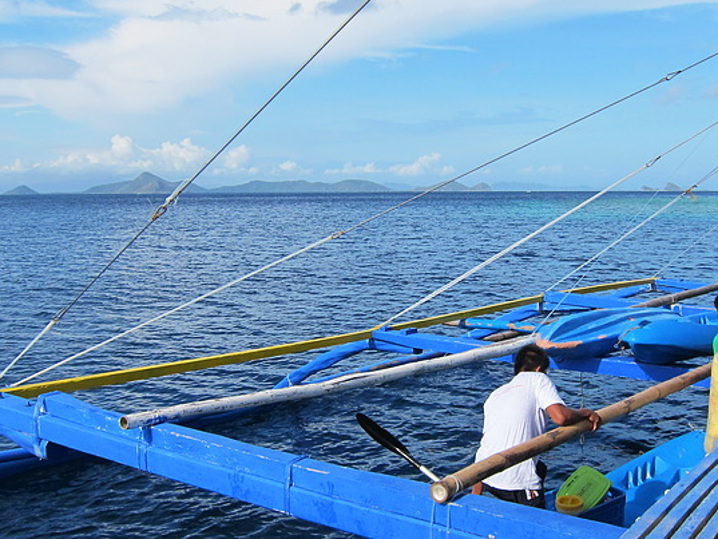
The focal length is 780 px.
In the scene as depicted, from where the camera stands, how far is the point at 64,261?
40204 millimetres

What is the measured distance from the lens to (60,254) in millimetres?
44112

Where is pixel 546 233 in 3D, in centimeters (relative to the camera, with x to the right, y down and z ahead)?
(1462, -282, 5967)

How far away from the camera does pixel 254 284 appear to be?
29508 millimetres

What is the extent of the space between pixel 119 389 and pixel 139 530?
6016mm

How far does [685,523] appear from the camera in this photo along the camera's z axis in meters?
4.30

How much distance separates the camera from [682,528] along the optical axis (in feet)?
13.9

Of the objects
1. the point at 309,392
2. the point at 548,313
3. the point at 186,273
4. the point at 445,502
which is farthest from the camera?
the point at 186,273

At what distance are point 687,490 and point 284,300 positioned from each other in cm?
2144

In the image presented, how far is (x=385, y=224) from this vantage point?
71.1m

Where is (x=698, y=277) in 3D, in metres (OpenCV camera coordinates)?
(13.41, 0.31, 29.67)

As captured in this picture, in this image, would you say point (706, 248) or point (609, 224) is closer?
point (706, 248)

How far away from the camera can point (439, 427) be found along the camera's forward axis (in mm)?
11793

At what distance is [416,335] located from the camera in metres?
12.1

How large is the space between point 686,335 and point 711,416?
12.2 feet

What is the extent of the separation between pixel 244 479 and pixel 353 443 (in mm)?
5074

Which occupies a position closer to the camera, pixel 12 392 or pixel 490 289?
pixel 12 392

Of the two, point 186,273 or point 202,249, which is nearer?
point 186,273

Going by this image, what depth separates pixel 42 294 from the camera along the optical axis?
1104 inches

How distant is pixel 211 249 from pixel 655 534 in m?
45.7

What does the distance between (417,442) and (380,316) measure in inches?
452

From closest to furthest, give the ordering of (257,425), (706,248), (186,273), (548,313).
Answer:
(257,425) → (548,313) → (186,273) → (706,248)

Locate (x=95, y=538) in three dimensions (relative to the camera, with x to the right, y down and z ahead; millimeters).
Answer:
(-2801, 2874, 8478)
